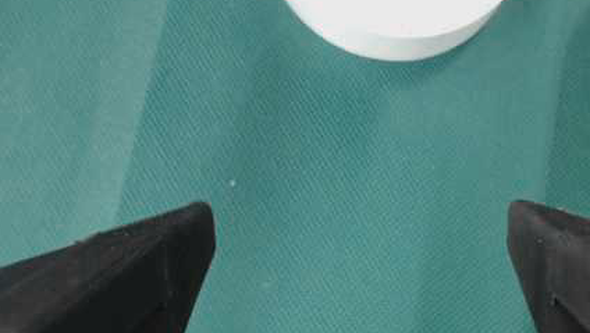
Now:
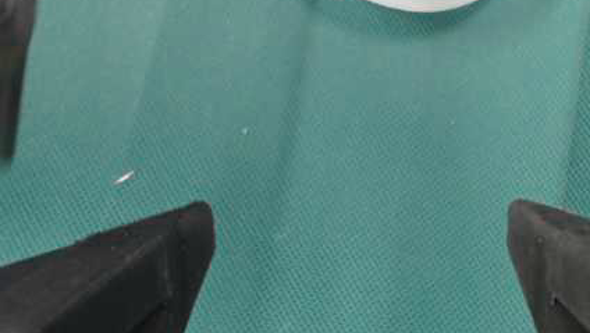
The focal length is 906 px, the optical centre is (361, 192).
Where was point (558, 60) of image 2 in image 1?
[534, 102]
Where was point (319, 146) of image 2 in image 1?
[305, 195]
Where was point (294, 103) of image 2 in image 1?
[280, 154]
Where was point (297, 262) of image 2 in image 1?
[287, 307]
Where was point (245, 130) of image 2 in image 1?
[234, 181]
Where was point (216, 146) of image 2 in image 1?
[206, 198]
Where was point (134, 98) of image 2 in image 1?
[126, 154]
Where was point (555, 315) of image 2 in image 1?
on the gripper
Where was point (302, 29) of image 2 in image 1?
[286, 82]
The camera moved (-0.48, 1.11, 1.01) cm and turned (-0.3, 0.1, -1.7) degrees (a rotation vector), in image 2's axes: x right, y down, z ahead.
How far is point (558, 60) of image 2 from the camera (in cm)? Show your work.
Match in image 1: (534, 102)
Lens distortion: small
With the camera's turn undone = (534, 102) rotated by (0.3, -0.1, 1.7) degrees = (535, 102)
Shift in y = 102 − 60 = 42 px
Pixels from centre = 102 − 192 = -90 px
Depth = (focal length × move down − pixels from centre × move ahead) / shift = (906 × 1.11 − (-90) × 1.01) / 42 = (1005.66 − (-90.9)) / 42 = 1096.56 / 42 = 26.1 cm
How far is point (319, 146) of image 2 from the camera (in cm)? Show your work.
Match in image 1: (305, 195)
Lens distortion: small
With the camera's turn undone = (305, 195) rotated by (0.3, -0.1, 1.7) degrees = (303, 189)
Shift in y = 189 − 146 = 43 px
Pixels from centre = 189 − 192 = -3 px
Depth = (focal length × move down − pixels from centre × move ahead) / shift = (906 × 1.11 − (-3) × 1.01) / 43 = (1005.66 − (-3.03)) / 43 = 1008.69 / 43 = 23.5 cm
